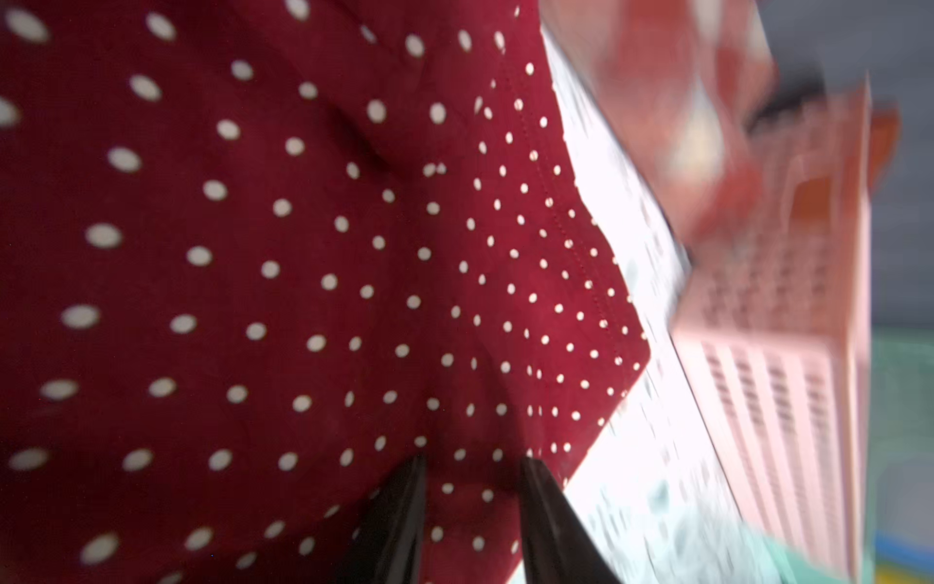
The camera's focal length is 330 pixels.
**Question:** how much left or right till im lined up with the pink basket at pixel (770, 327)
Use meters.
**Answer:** Right by 0.169 meters.

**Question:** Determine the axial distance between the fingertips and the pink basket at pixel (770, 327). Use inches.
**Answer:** 3.6 inches.

